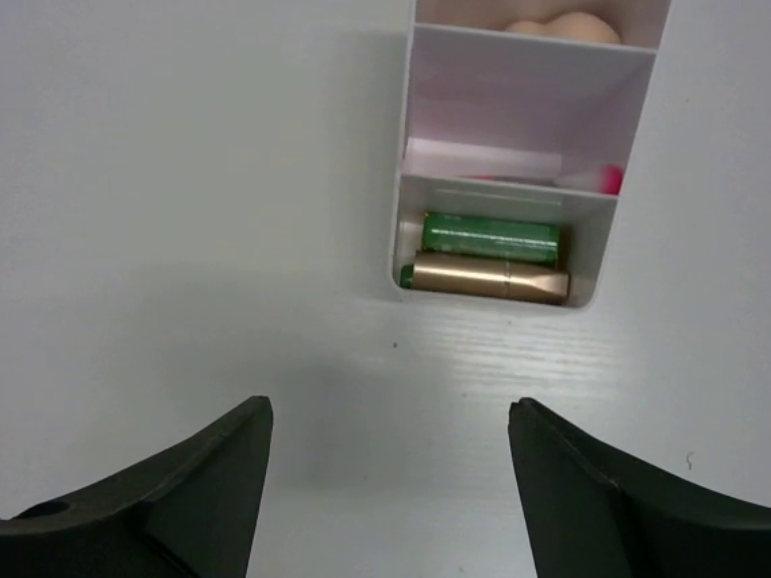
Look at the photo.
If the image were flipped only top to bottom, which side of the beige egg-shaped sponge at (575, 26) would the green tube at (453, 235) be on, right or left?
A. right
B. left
B. left

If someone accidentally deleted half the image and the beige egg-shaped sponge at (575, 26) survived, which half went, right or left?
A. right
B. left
B. left

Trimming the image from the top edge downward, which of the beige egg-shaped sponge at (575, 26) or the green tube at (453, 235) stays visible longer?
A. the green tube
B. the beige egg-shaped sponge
A. the green tube

